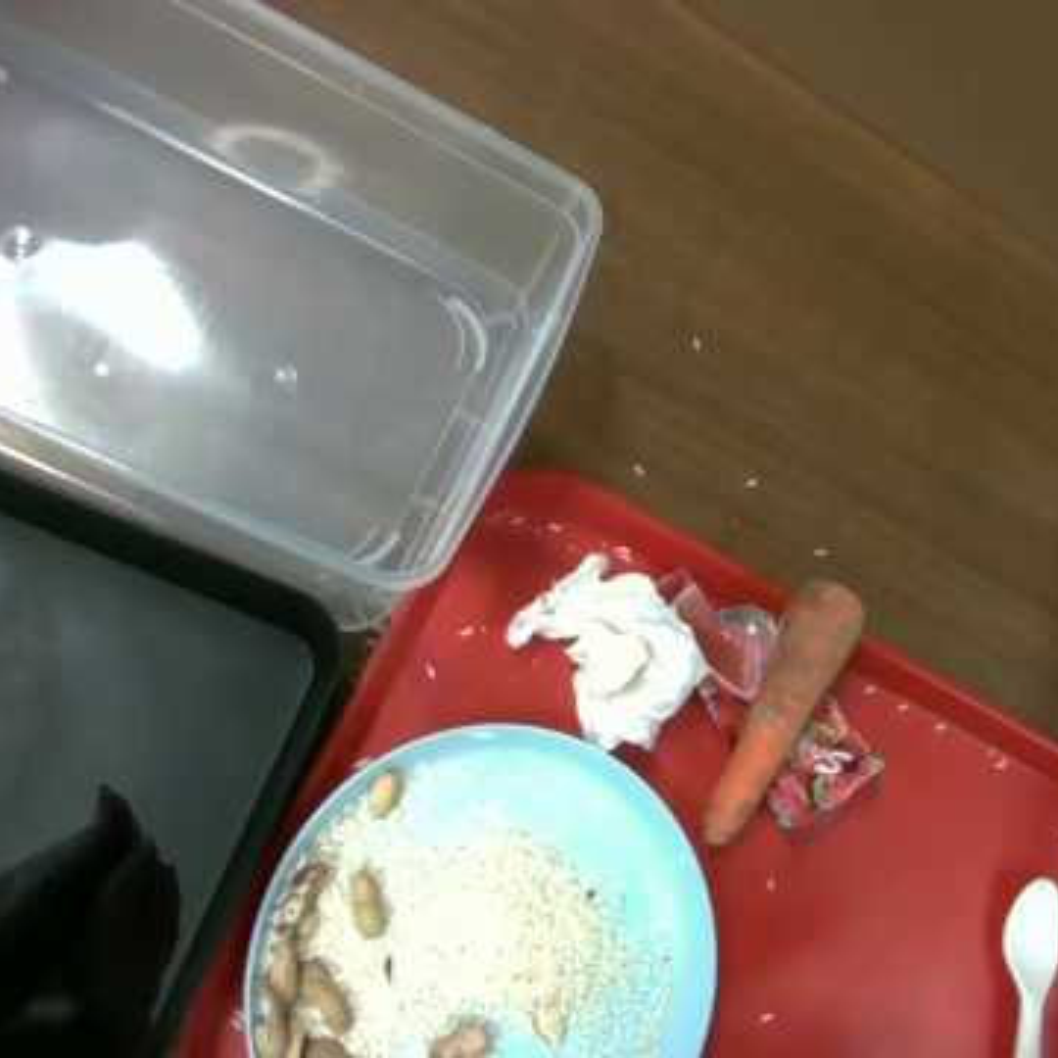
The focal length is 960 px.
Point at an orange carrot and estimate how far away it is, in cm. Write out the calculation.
Position in the image: (818, 633)
Edge pixels: (704, 830), (843, 588)
Apparent size = sqrt((843 - 704)**2 + (830 - 588)**2) = 279 px
Real size ~ 12.5 cm
Depth = focal length * real size / apparent size = 960 * 12.5 / 279 = 43.0 cm
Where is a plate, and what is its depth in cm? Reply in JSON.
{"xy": [571, 794], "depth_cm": 40.9}
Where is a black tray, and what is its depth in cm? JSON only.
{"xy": [186, 615], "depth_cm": 38.7}
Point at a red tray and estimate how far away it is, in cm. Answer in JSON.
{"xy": [865, 909], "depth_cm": 44.5}
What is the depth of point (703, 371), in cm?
50.2
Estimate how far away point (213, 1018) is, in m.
0.342
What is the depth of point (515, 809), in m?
0.402
